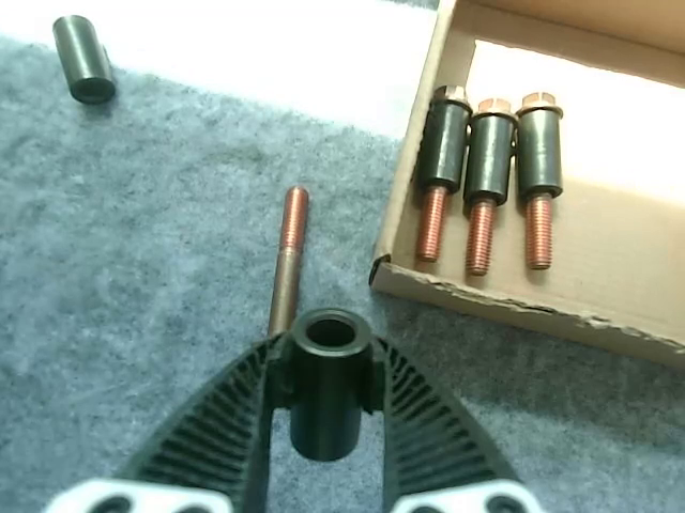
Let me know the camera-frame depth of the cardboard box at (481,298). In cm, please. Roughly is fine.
roughly 15 cm
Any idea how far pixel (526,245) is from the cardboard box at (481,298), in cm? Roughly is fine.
roughly 6 cm
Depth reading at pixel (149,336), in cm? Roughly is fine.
roughly 19 cm
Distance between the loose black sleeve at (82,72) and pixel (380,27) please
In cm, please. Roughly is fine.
roughly 13 cm
